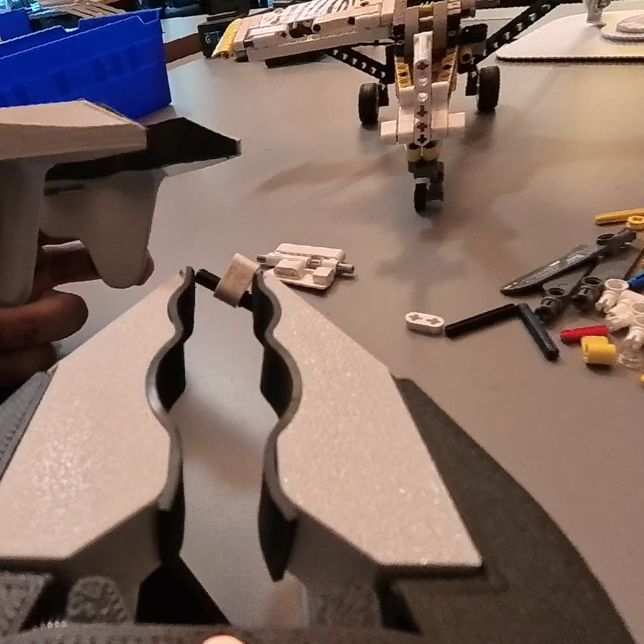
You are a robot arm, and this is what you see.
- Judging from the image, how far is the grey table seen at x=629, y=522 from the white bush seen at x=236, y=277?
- My estimate is 13 cm.
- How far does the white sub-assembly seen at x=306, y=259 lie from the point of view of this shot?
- Maybe 27 cm.
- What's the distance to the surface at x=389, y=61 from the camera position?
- Around 38 cm.
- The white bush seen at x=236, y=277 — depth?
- About 14 cm.
